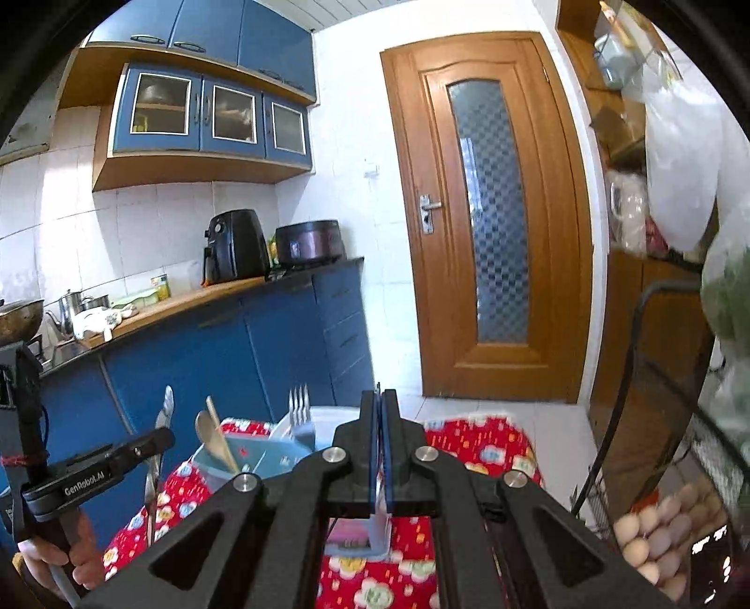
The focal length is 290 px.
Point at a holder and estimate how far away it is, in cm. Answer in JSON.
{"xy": [253, 455], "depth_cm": 27.9}
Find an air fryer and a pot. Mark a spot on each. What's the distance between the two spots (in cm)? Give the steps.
Air fryer: pixel (235, 246), depth ~ 94.8 cm
Pot: pixel (310, 241), depth ~ 121.3 cm
Difference across the image ~ 24.3 cm
Depth difference = 121.3 - 94.8 = 26.5 cm
Straight-line distance = sqrt(difference across the image**2 + depth difference**2) = sqrt(24.3**2 + 26.5**2) = 36.0 cm
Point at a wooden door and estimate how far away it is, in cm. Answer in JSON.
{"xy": [488, 211], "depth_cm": 113.1}
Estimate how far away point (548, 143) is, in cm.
90.1
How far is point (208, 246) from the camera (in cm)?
94.4
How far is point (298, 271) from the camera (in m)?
1.050
